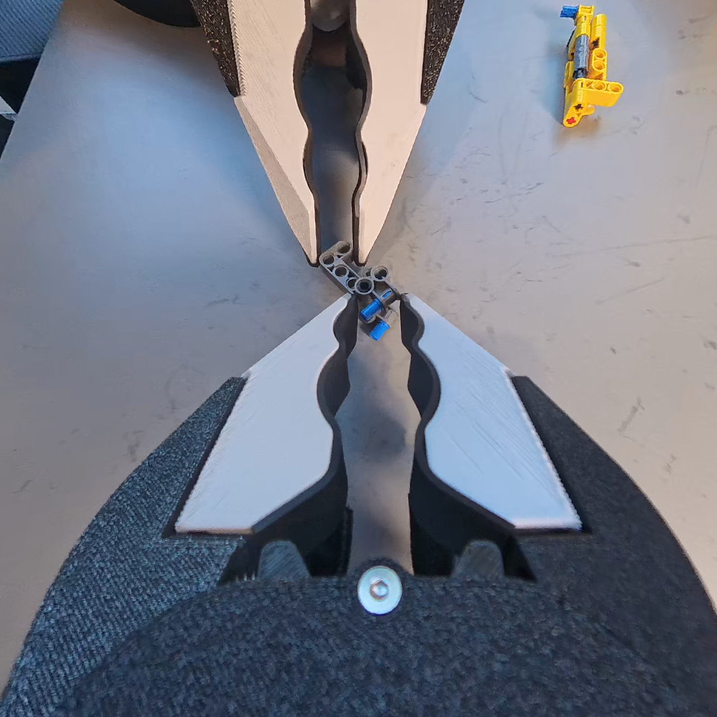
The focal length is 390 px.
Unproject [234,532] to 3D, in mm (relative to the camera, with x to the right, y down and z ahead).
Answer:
(-19, 27, 66)

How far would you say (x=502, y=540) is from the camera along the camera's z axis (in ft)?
0.207

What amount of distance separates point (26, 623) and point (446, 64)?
318 millimetres

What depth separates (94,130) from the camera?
8.50 inches

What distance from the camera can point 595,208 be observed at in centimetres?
18.0

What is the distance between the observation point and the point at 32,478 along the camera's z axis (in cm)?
17.1

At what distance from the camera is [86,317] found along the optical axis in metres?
0.188

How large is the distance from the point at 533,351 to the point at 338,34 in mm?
173

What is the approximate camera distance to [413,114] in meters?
0.139

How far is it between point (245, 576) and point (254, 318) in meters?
0.130

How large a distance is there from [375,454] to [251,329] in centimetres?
7.8

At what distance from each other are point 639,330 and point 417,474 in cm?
14.7

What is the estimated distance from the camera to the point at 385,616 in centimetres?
5.3

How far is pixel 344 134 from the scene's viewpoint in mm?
203

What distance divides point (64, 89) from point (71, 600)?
279mm

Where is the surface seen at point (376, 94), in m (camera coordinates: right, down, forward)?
(0.007, -0.096, 0.135)

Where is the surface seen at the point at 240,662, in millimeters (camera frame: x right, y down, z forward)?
(-13, 35, 48)

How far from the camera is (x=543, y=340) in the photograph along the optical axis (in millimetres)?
166
